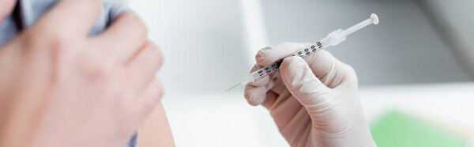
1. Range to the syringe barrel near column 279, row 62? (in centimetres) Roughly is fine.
~48 cm.
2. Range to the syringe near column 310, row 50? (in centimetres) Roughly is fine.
~47 cm.
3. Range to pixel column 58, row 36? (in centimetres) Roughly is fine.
~32 cm.
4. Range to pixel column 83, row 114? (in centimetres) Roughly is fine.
~33 cm.
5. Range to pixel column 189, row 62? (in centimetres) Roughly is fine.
~59 cm.
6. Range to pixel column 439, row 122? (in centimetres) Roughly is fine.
~62 cm.
